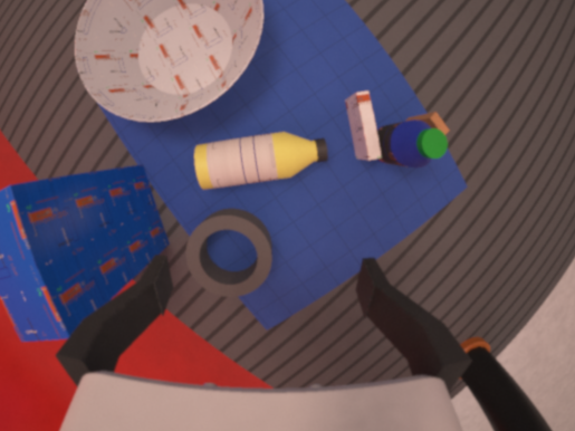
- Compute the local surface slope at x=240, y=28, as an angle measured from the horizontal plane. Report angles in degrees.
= 64
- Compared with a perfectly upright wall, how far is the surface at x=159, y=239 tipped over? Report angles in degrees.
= 0
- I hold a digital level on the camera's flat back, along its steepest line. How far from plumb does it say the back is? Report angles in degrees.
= 78
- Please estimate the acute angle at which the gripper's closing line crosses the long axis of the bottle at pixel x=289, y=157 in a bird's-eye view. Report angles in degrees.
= 9
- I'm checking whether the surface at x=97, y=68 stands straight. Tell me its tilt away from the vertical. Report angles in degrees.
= 23
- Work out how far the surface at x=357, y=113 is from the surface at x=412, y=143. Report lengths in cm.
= 9.0
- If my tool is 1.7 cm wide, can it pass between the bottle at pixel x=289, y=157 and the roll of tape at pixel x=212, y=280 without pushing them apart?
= Yes.
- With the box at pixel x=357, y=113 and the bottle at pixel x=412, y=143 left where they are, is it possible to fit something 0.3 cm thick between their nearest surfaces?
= Yes.
